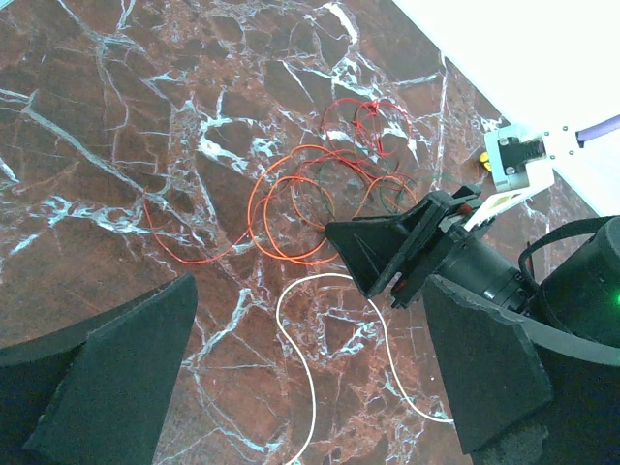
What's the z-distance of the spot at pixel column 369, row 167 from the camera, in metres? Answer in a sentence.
Relative to the camera, the spot at pixel column 369, row 167 sits at a depth of 0.467 m.
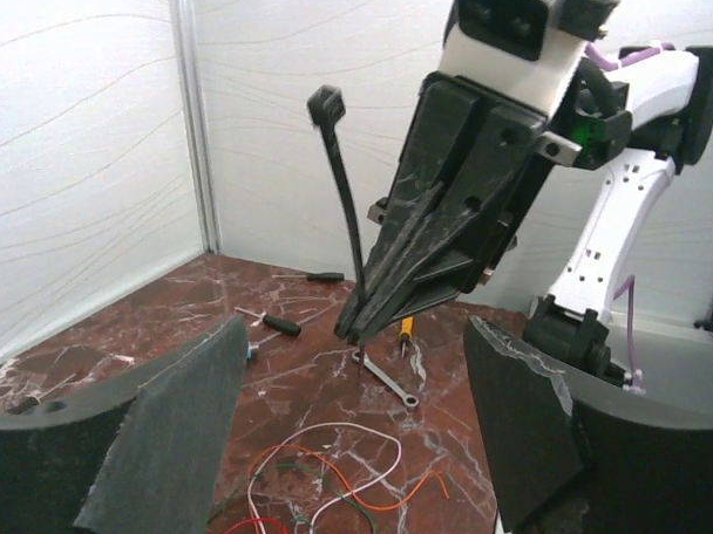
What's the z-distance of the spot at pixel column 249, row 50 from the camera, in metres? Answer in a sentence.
Relative to the camera, the spot at pixel column 249, row 50 sits at a depth of 0.860 m.
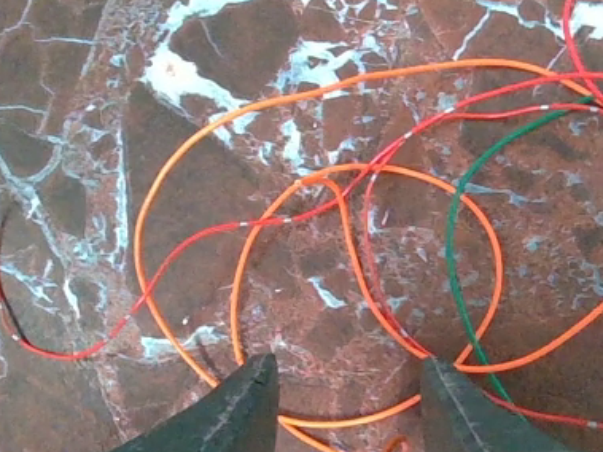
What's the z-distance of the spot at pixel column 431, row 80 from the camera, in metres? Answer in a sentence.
Relative to the camera, the spot at pixel column 431, row 80 sits at a depth of 0.210 m.
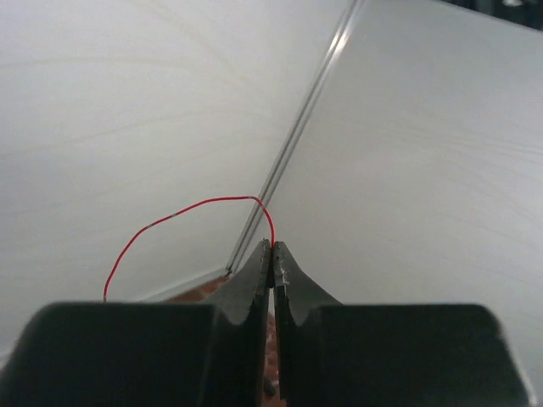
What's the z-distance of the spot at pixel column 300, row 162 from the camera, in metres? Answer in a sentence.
Relative to the camera, the spot at pixel column 300, row 162 sits at a depth of 0.946 m.
